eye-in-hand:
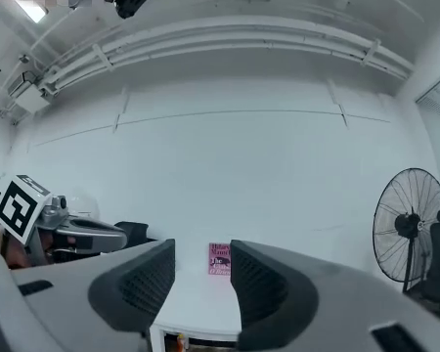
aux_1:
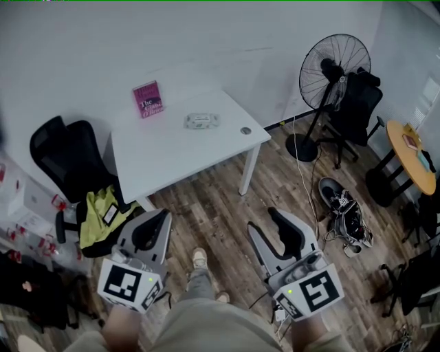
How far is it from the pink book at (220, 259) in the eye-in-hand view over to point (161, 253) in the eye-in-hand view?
1.09 metres.
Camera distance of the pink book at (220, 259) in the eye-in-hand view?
1.02 metres.
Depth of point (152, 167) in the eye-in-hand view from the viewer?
1.25 metres.
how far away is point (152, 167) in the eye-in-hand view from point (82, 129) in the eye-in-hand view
1.38 metres.
